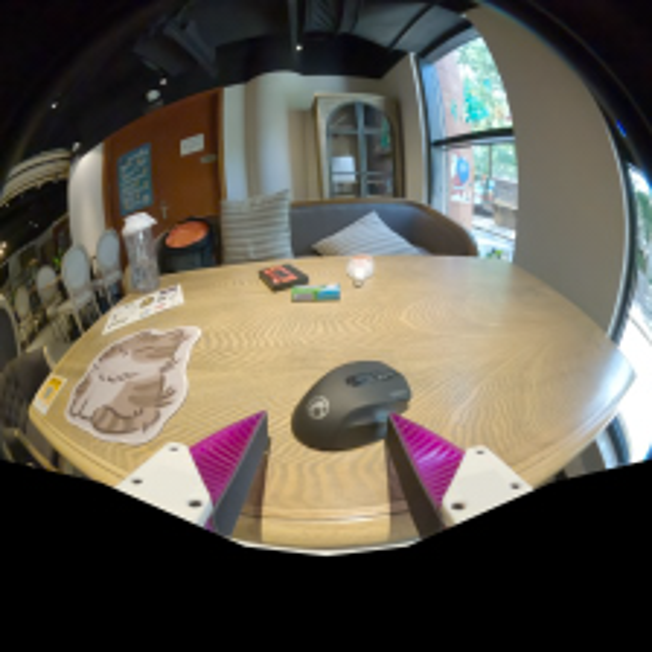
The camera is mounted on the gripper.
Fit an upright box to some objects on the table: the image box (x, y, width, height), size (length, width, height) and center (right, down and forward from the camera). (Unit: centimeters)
black computer mouse: [291, 361, 119, 90], [10.1, 6.1, 3.8], [2.5, 7.0, 20.7] cm

